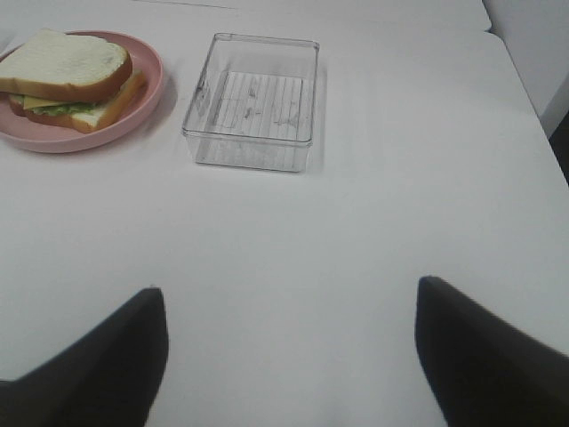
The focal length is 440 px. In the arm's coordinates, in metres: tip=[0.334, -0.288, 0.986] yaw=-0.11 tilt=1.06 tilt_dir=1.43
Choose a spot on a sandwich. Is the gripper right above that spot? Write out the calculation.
Sandwich: at (71, 76)
Going straight down, the gripper lands: below the picture
Gap right in the picture ≈ -0.205 m
Gap up in the picture ≈ 0.348 m
Picture right, in the arm's axes = (cos(yaw), sin(yaw)) = (cos(-0.11), sin(-0.11)) = (0.994, -0.110)
Picture up, in the arm's axes = (-sin(yaw), cos(yaw)) = (0.110, 0.994)
Move = gap right × picture right + gap up × picture up = -0.205 × (0.994, -0.110) + 0.348 × (0.110, 0.994) = (-0.165, 0.368) m
Target = tip + move = (0.334, -0.288) + (-0.165, 0.368) = (0.169, 0.080) m
Distance to move = √((-0.165)² + 0.368²) = 0.403 m
Lined up (within 0.02 m)? 0.403 ≥ 0.02, so no
